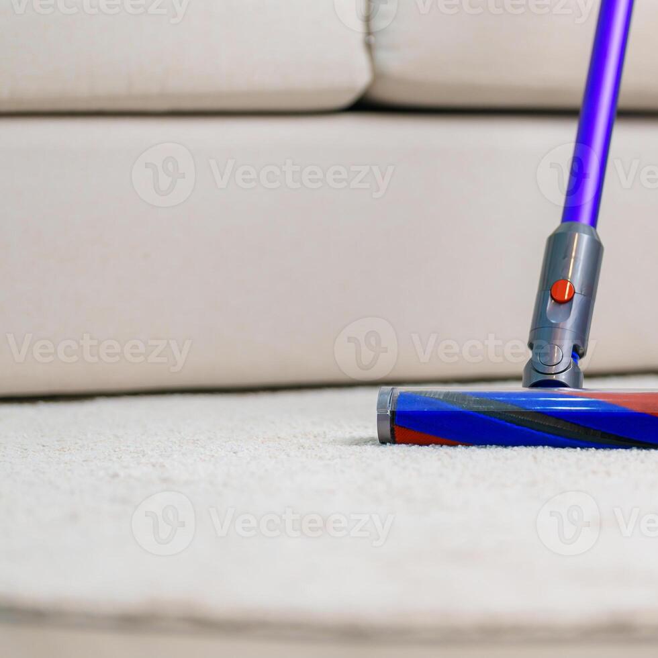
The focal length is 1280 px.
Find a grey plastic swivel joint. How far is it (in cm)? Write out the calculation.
Pixel: (564, 306)
Opposite edges: (549, 387), (579, 223)
Size in the image = sqrt((579 - 549)^2 + (387 - 223)^2) = 167 px
True size: about 13.4 cm
Depth = focal length * true size / size in the image = 1280 * 13.4 / 167 = 102.7 cm
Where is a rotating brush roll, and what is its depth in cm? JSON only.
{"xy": [543, 417], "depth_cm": 92.7}
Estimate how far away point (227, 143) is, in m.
1.29
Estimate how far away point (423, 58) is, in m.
1.32
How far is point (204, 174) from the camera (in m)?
1.28
